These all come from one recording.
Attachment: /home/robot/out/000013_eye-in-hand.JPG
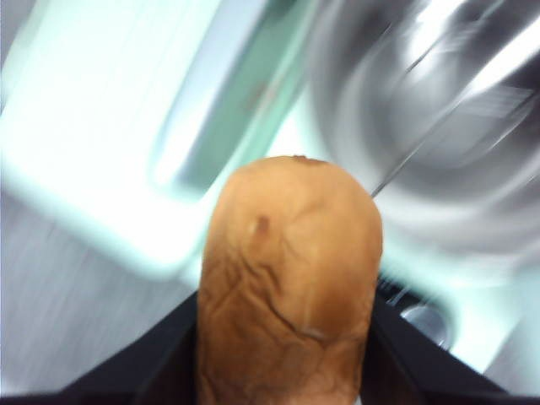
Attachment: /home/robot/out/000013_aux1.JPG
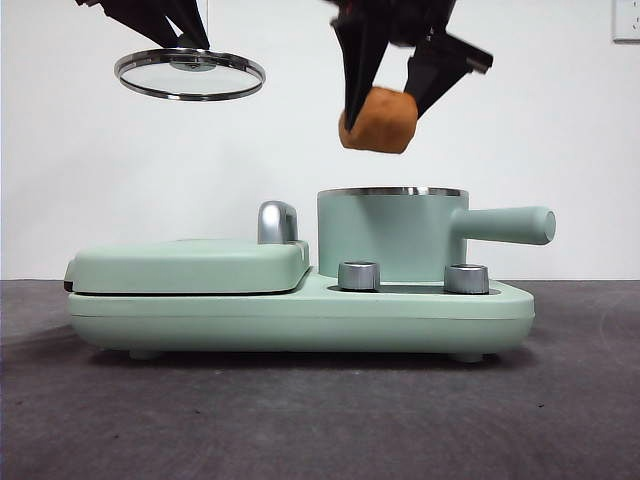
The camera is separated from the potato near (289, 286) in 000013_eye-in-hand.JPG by 8.3 cm.
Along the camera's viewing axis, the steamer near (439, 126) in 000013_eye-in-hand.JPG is 22.5 cm out.
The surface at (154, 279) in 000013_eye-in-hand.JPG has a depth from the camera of 32.5 cm.
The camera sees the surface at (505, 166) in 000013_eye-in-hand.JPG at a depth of 22.0 cm.
